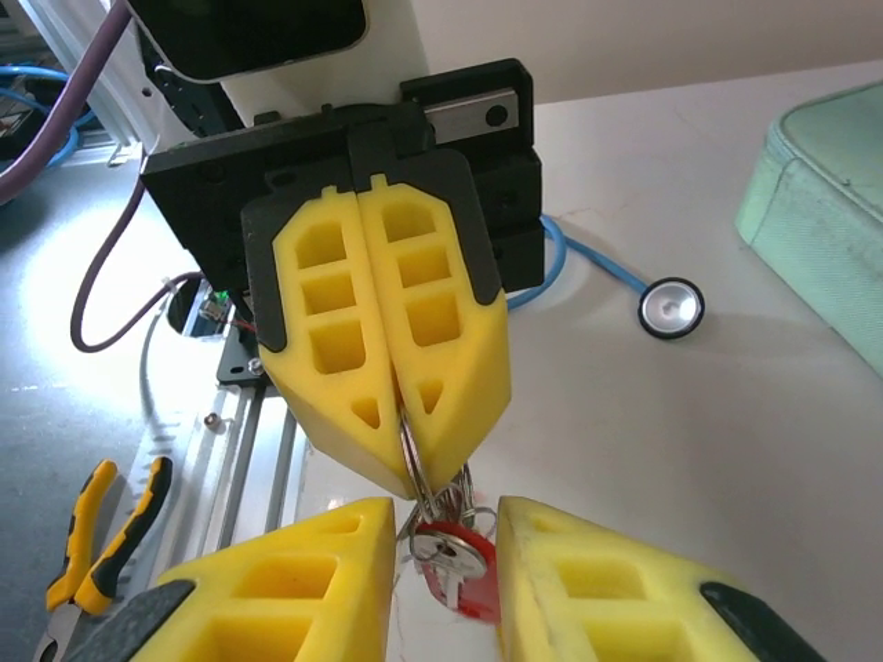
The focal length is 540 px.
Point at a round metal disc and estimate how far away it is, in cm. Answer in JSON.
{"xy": [672, 304], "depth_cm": 38.8}
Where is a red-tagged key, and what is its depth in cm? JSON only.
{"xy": [458, 559], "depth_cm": 10.6}
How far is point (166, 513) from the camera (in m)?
0.355
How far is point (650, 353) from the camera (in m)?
0.384
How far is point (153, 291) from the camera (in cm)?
50.0
